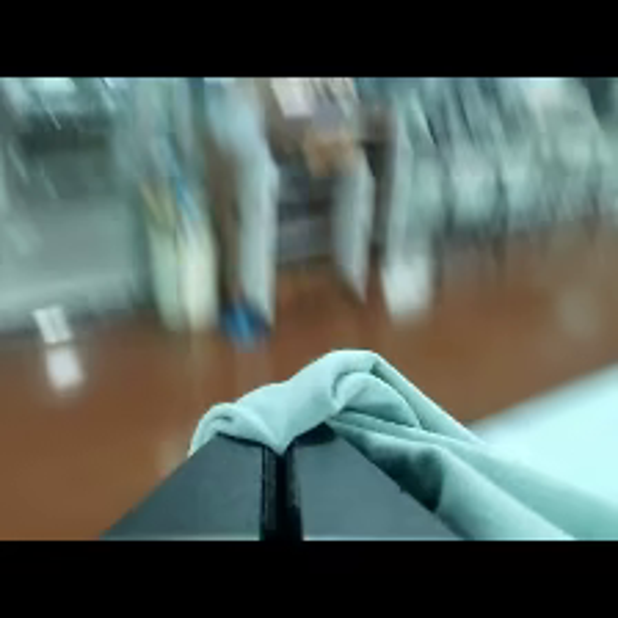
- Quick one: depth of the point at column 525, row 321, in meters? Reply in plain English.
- Seen from the camera, the point at column 525, row 321 lies at a depth of 1.42m.
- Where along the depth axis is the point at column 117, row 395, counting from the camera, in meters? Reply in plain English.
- The estimated depth of the point at column 117, row 395 from the camera is 1.18m.
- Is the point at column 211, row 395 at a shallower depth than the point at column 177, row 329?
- Yes.
